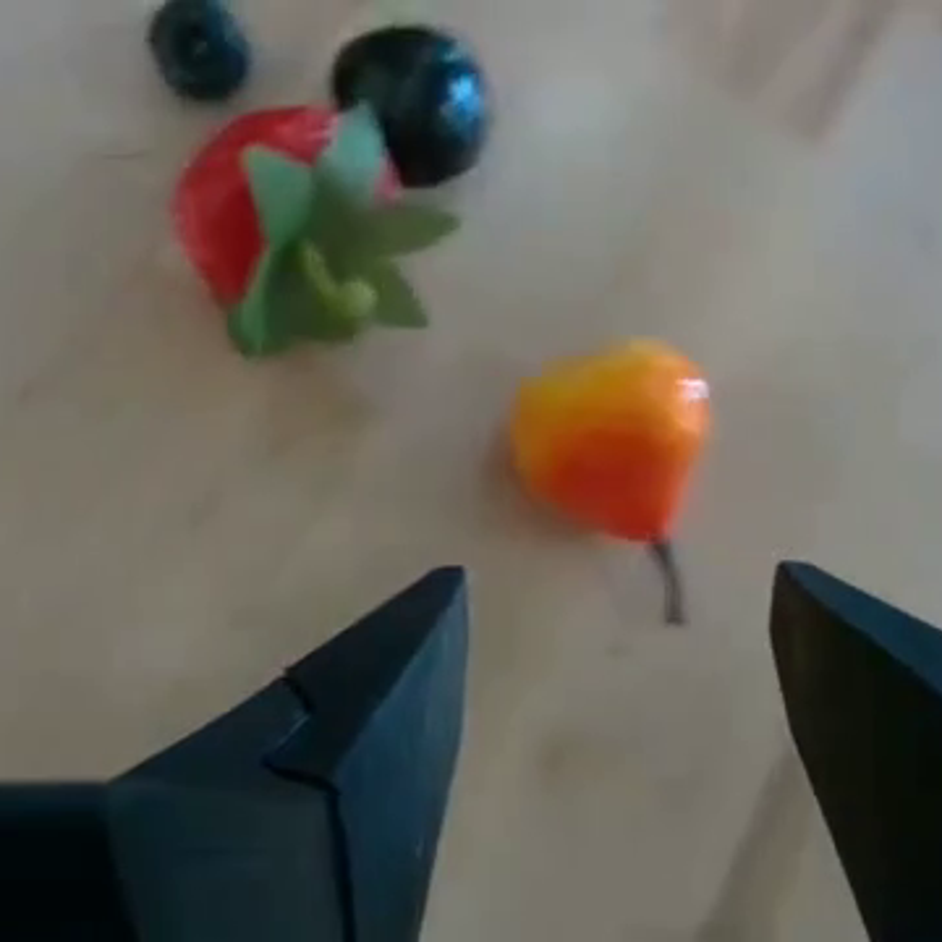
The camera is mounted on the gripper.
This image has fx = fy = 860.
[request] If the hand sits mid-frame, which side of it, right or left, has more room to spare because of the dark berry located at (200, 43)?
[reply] Right
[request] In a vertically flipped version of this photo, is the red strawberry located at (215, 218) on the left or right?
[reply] Left
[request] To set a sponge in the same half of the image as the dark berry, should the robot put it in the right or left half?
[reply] Left
